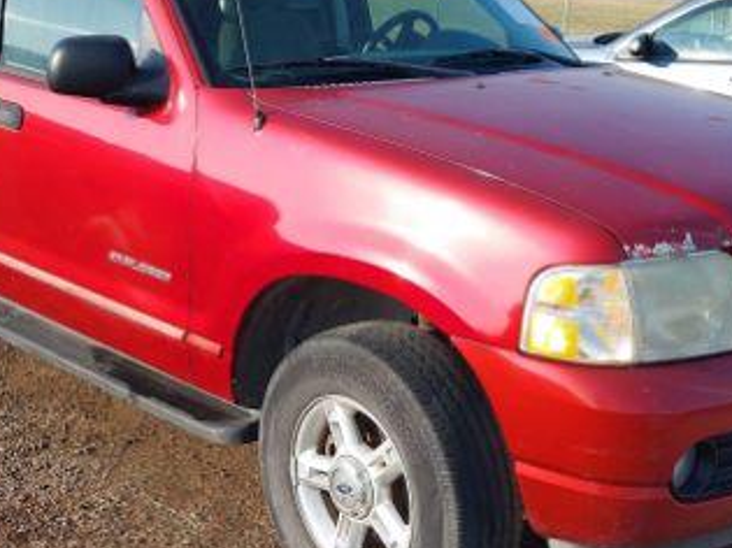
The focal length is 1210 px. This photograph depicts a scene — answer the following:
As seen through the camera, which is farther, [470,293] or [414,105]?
[414,105]

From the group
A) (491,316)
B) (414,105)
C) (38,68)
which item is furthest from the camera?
(38,68)

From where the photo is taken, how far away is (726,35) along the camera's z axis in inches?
291

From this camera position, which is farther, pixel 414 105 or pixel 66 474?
pixel 66 474

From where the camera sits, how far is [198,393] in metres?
3.69

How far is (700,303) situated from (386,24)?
1.71 meters

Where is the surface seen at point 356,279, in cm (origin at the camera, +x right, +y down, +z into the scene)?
(-2, 1, 302)

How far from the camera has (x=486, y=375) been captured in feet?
9.24

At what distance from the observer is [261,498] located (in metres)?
3.94

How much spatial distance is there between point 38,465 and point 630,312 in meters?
2.31

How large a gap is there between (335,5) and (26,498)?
1889 millimetres

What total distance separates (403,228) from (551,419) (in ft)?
1.90

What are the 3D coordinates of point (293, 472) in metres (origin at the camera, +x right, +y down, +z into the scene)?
(-0.20, 0.54, 3.29)

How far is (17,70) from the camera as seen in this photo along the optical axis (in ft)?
13.3

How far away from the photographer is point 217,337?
3.49 meters

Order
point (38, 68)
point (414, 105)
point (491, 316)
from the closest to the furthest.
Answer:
point (491, 316)
point (414, 105)
point (38, 68)

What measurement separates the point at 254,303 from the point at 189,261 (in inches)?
10.3

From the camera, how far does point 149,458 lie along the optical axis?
13.8 ft

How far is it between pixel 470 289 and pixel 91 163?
4.82 ft

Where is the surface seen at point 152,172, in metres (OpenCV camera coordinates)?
(-0.62, -0.29, 3.53)

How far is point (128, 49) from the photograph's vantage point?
3421 millimetres

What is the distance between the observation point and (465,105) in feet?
11.2

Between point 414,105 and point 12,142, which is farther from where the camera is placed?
point 12,142
